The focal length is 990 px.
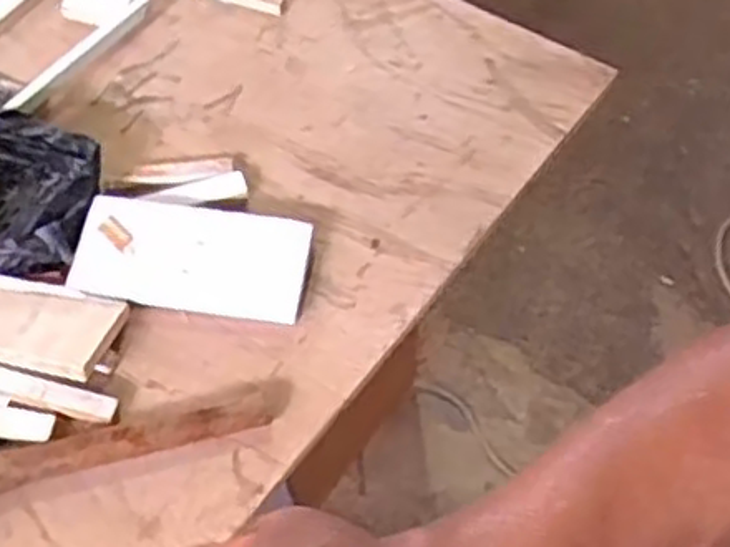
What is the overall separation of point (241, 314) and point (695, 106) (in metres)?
1.317

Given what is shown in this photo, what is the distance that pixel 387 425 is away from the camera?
159.7 cm

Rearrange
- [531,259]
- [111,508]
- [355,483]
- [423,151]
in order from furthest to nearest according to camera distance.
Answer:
[531,259], [355,483], [423,151], [111,508]

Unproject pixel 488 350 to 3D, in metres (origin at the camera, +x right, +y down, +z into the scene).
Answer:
(0.208, 0.130, 1.679)

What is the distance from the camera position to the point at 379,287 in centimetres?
92.1

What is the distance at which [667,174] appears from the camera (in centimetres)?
197.8

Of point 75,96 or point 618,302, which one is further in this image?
point 618,302

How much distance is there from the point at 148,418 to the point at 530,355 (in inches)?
38.26

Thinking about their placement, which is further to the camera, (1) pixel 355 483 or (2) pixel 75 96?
(1) pixel 355 483

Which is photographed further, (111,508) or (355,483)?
(355,483)

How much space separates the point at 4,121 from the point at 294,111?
0.963 ft

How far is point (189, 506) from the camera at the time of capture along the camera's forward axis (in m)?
0.815

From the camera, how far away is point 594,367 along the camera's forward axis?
1.716 meters

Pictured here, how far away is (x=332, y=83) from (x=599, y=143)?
3.141 ft

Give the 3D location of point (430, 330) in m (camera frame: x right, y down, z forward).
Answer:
(0.109, 0.095, 1.657)

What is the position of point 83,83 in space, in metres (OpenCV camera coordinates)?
(-0.295, -0.199, 1.035)

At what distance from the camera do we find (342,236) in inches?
37.61

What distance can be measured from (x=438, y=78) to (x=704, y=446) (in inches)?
27.61

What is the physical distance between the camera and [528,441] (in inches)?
63.47

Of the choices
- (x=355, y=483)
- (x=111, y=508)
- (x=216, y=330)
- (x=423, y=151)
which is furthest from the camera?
(x=355, y=483)

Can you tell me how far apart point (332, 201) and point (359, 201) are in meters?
0.026

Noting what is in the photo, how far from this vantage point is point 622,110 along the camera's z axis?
1.877 m

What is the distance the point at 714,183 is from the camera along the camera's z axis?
6.637ft
